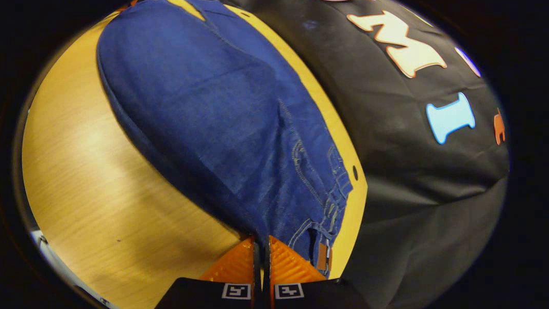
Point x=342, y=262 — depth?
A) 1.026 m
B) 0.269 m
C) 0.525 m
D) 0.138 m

B

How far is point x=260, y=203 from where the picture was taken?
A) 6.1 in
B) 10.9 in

A

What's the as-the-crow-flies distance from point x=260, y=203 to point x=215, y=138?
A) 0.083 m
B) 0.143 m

A

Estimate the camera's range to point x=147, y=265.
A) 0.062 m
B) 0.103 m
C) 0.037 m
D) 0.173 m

A

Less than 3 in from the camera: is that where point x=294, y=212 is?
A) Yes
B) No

B

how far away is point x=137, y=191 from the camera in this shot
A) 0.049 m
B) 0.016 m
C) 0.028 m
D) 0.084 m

D

